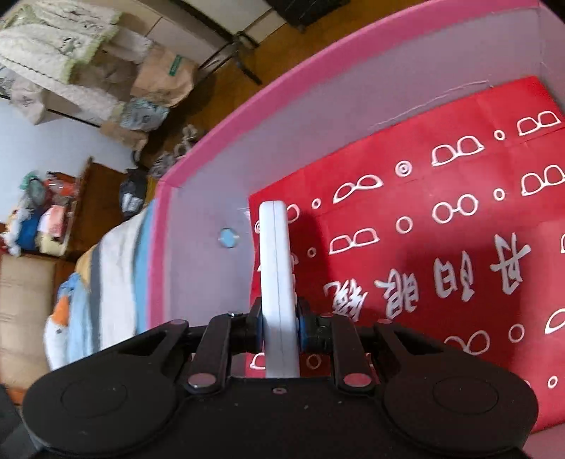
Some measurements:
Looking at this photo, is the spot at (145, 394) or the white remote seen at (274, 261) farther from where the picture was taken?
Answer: white remote seen at (274, 261)
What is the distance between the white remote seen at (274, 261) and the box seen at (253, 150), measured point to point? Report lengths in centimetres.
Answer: 8.0
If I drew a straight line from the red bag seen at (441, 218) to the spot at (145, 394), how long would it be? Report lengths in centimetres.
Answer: 14.8
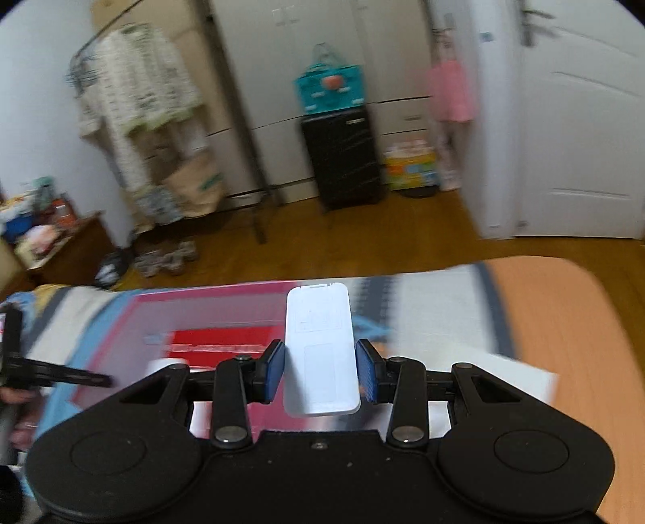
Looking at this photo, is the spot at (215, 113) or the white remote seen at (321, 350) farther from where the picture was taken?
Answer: spot at (215, 113)
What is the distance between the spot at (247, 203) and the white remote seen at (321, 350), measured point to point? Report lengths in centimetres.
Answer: 179.0
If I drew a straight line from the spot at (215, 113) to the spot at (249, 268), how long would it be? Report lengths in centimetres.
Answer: 97.4
